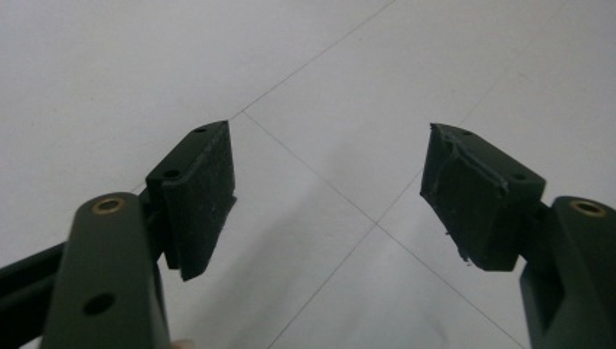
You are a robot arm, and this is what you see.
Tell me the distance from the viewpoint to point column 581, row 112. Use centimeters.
18.6 cm, roughly.

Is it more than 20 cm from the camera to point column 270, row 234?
no

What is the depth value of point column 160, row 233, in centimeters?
Looks like 8.1 cm.

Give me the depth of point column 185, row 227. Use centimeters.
I'd estimate 8.2 cm.

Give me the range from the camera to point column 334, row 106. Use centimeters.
Roughly 17.9 cm.

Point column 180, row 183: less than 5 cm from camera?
no

